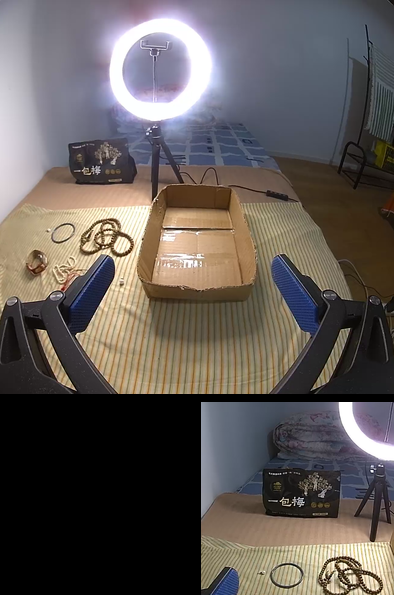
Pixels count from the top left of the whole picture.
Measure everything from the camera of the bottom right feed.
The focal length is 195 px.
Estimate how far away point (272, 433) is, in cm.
123.1
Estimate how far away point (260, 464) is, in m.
1.093
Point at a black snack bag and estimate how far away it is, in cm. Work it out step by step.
Location: (302, 493)
Edge pixels: (262, 491), (340, 495)
Size in the image = sqrt((340 - 262)**2 + (495 - 491)**2) = 78 px
Real size ~ 23.7 cm
Distance from the camera = focal length * real size / size in the image = 195 * 23.7 / 78 = 59.2 cm
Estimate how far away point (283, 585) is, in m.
0.375
